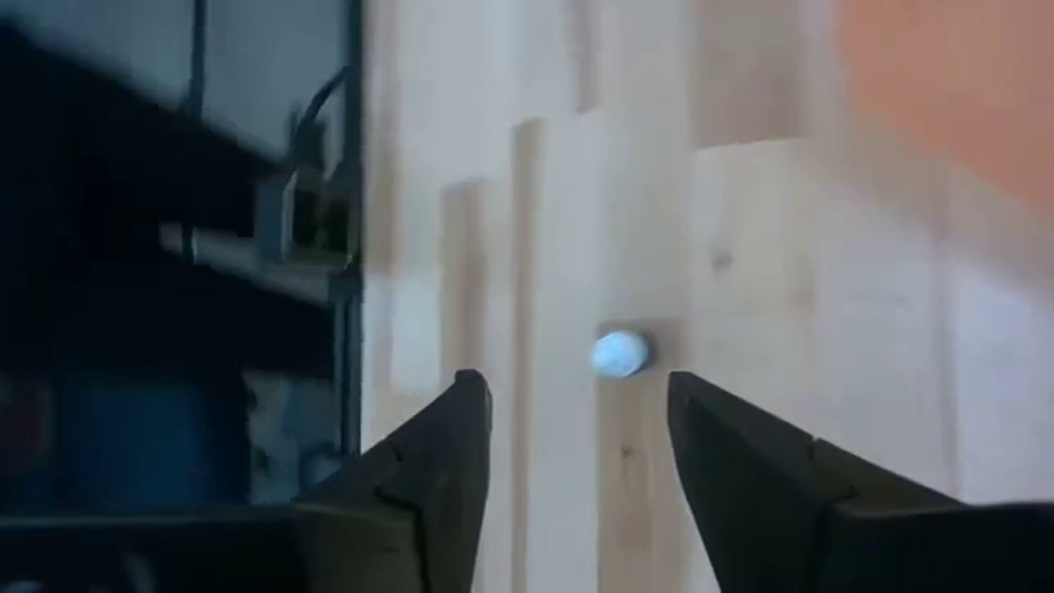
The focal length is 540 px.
<question>Distance of the white cap from the lens?
A) 39.0 centimetres
B) 5.2 centimetres
C) 10.2 centimetres
D) 20.0 centimetres</question>
<answer>D)</answer>
<question>Tell me the width of the white cap in the real world.
A) 3.3 centimetres
B) 2.1 centimetres</question>
<answer>B)</answer>
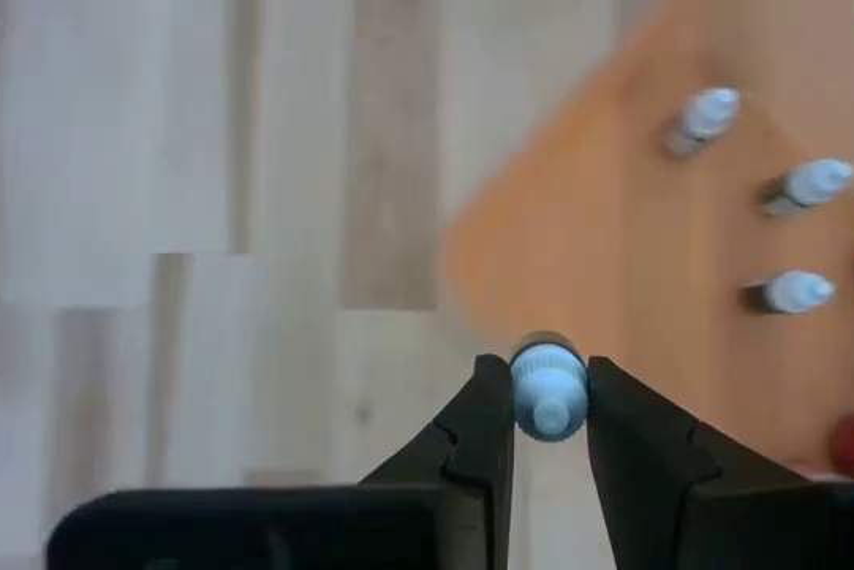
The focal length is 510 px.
<question>Distance of the white cap located at 797,292 from the lens?
A) 21.7 centimetres
B) 78.2 centimetres
C) 41.2 centimetres</question>
<answer>A)</answer>
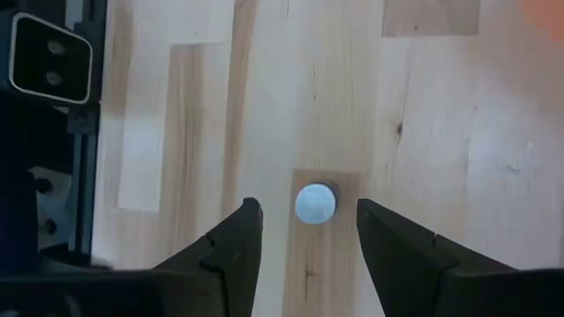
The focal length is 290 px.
<question>Distance of the white cap from the lens?
A) 22.7 centimetres
B) 12.2 centimetres
C) 42.3 centimetres</question>
<answer>B)</answer>
